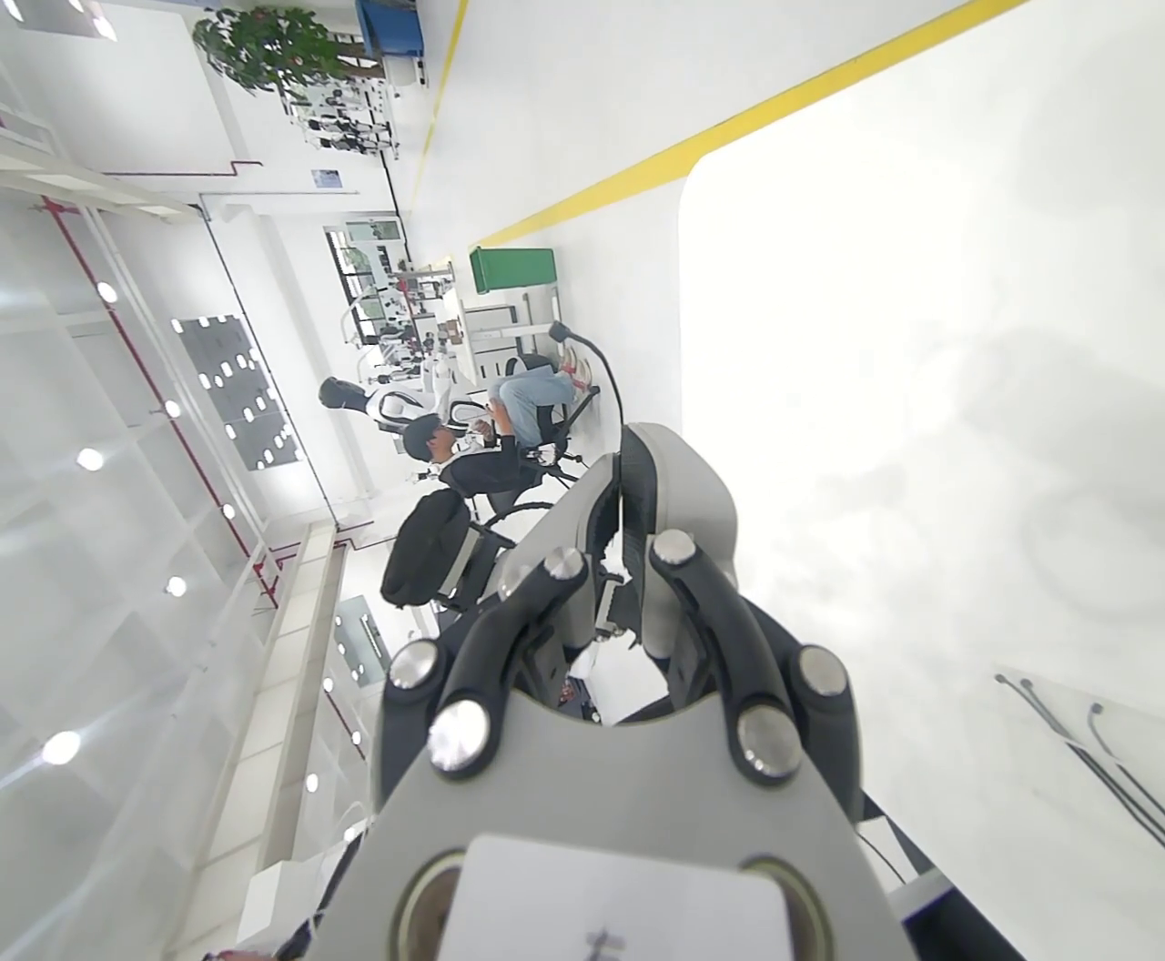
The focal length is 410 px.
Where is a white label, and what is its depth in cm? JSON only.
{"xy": [528, 899], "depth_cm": 4.3}
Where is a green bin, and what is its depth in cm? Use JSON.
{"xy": [499, 268], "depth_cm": 234.8}
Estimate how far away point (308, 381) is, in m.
6.116
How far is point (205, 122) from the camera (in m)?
4.934
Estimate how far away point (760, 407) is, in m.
0.400
